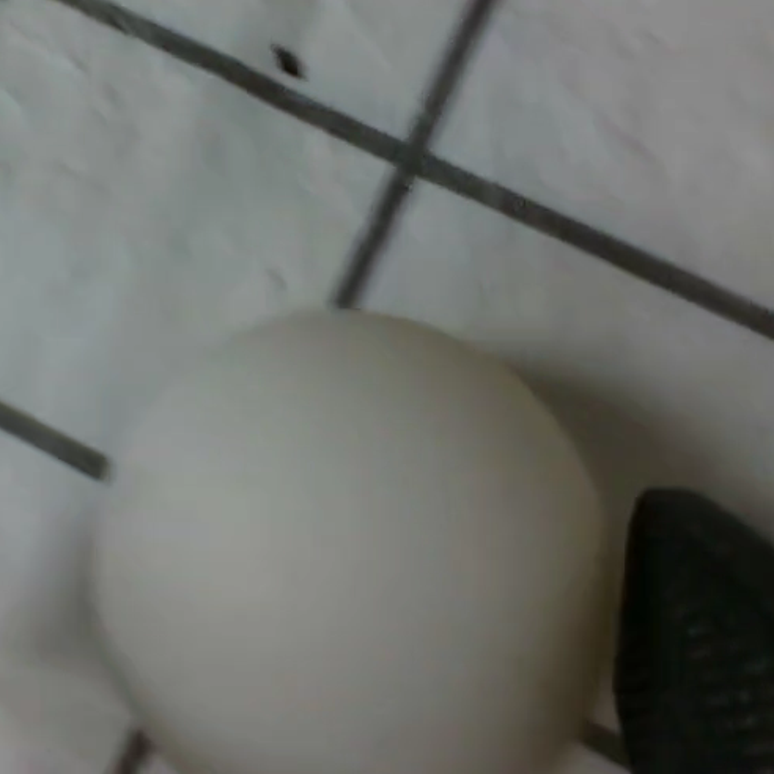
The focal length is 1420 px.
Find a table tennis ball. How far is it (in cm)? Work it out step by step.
Position in the image: (354, 574)
Edges: (96, 543), (603, 543)
Size in pixels = 603 - 96 = 507 px
Physical size ~ 3.8 cm
Distance = focal length * physical size / size in pixels = 1420 * 3.8 / 507 = 10.6 cm
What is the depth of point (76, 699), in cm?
13.2
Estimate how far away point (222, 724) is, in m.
0.103
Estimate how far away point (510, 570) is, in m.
0.100
